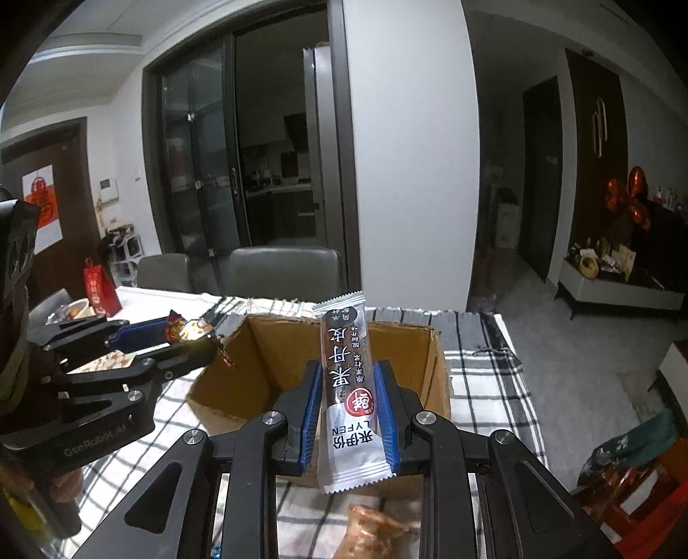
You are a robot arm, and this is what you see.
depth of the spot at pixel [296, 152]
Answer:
Approximately 10.7 feet.
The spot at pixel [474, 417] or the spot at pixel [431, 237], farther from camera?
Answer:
The spot at pixel [431, 237].
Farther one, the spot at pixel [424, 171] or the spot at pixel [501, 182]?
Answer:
The spot at pixel [501, 182].
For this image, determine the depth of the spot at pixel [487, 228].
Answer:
Approximately 9.6 feet.
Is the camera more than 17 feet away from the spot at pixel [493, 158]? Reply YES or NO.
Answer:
NO.
